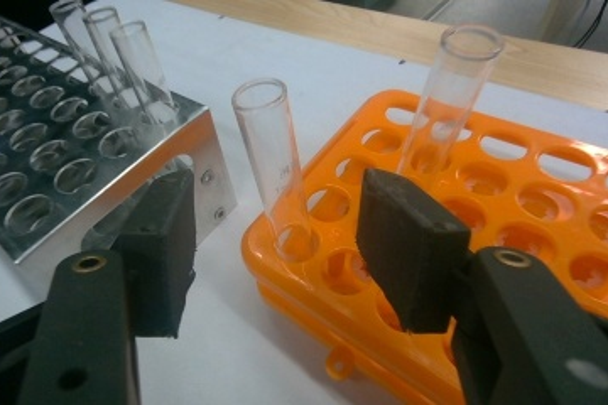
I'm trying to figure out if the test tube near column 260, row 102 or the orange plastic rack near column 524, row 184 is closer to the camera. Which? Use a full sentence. Comparing the test tube near column 260, row 102 and the orange plastic rack near column 524, row 184, the smaller distance from the camera belongs to the test tube.
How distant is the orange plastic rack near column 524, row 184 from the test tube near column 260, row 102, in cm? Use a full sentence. The orange plastic rack near column 524, row 184 lies at a distance from the test tube near column 260, row 102 of about 11.5 cm.
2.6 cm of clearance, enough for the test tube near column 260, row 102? yes
